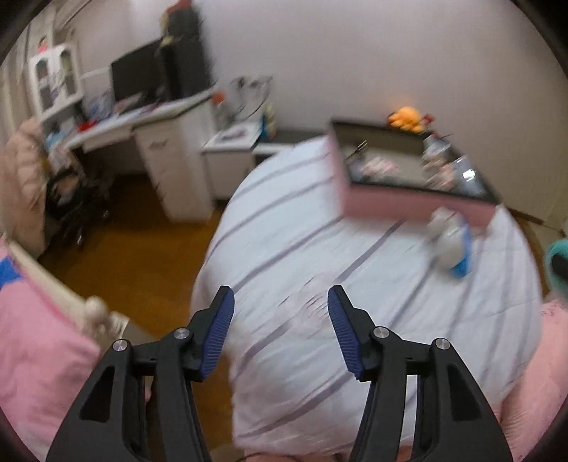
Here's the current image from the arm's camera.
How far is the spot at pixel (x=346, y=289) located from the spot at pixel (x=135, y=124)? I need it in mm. 1203 millimeters
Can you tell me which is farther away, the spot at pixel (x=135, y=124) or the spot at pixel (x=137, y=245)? The spot at pixel (x=137, y=245)
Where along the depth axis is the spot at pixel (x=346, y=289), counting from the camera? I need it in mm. 197 millimeters
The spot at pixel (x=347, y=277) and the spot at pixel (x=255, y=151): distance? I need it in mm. 1040 millimeters
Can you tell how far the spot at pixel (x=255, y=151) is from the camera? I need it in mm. 1108 millimeters
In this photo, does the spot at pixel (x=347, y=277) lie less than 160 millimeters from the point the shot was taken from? No
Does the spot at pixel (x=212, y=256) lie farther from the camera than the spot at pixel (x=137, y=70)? No
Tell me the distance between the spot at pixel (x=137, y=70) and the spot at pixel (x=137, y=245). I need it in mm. 1191 millimeters
